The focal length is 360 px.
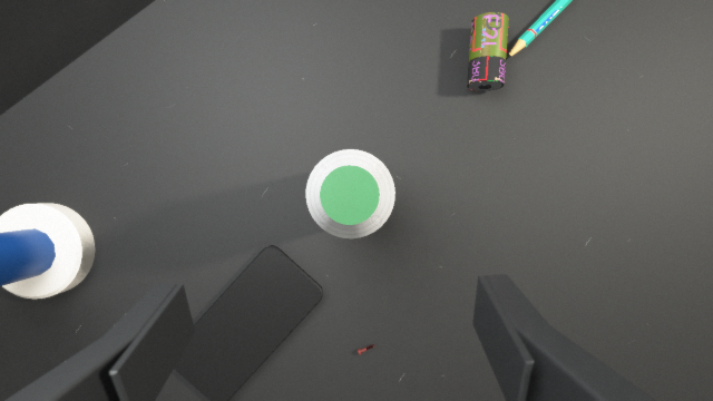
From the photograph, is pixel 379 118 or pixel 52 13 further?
pixel 52 13

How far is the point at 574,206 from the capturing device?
14.02 inches

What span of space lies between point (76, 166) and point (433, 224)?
0.357m

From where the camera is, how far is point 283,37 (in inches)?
13.75

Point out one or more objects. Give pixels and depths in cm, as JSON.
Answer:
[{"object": "bottle", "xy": [350, 194], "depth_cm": 17.9}, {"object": "pencil", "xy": [539, 26], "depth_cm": 34.1}, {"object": "phone", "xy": [247, 324], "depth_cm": 34.8}, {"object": "battery", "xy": [488, 51], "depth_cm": 31.9}]

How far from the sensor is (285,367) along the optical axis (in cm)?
35.8

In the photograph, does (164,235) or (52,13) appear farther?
(52,13)

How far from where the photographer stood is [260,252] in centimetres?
34.8

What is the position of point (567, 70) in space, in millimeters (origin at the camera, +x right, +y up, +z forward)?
(208, 128, 353)

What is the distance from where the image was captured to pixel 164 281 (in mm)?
354

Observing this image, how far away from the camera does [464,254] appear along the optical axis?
1.169ft

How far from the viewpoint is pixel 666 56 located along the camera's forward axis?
1.158 feet

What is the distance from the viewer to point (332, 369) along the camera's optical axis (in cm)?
35.8

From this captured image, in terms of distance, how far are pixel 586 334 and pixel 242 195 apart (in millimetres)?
372

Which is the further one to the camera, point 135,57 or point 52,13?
point 52,13

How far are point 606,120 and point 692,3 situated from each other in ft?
0.465

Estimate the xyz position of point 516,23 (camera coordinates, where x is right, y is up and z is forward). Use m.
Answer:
(0.157, 0.174, 0.351)

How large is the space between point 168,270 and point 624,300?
1.498ft
